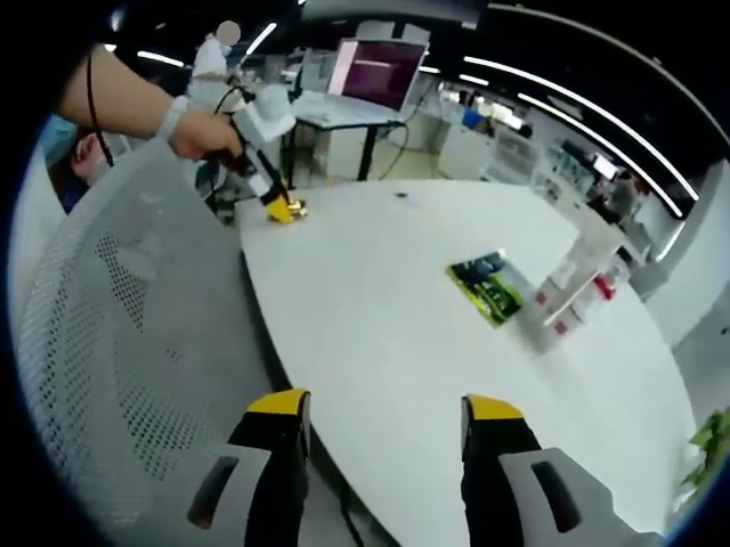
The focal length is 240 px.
Input: Are the camera and pixel (462, 117) separated by more than 500 centimeters?
Output: no
Input: Where along the depth axis is pixel (578, 367), counting from the camera? (in cm)
Output: I'd say 27.3 centimeters.
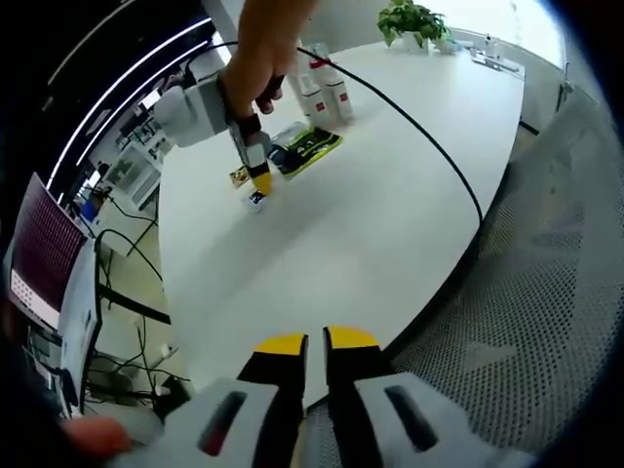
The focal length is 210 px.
Input: Are the camera and the green-and-black packet at pixel (306, 148) separated by more than 10 centimeters?
Output: yes
Input: Where along the depth axis is the small bottle at pixel (255, 200), counting from the camera? (in cm)
Output: I'd say 30.9 centimeters.
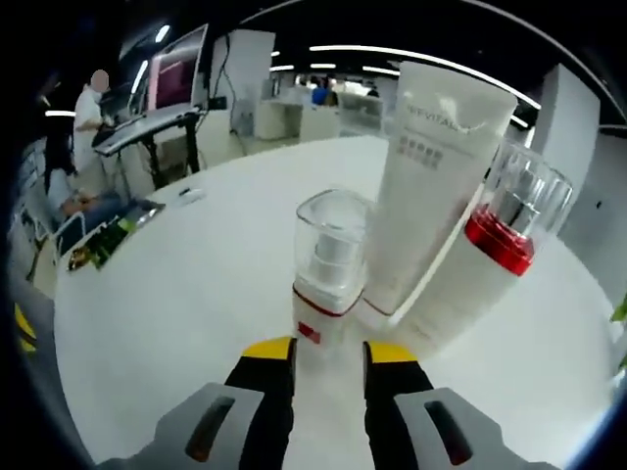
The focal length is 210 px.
Input: Are the camera and the tall white tube at pixel (431, 166) separated by more than 3 centimeters?
Output: yes
Input: Where along the depth axis is the red collar at pixel (505, 230), counting from the camera? (in cm)
Output: I'd say 6.3 centimeters.
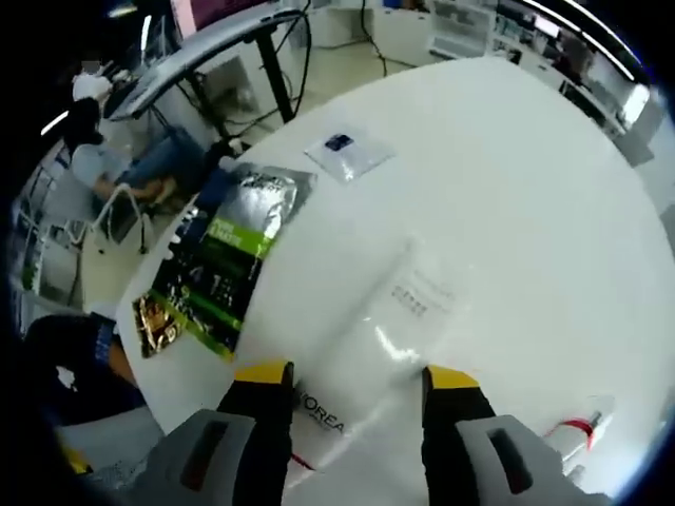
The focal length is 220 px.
Input: Are the camera and the green packet at pixel (216, 257) separated by more than 20 centimeters?
Output: no
Input: Where along the depth axis is pixel (432, 124), counting from the camera? (in cm)
Output: I'd say 19.7 centimeters.
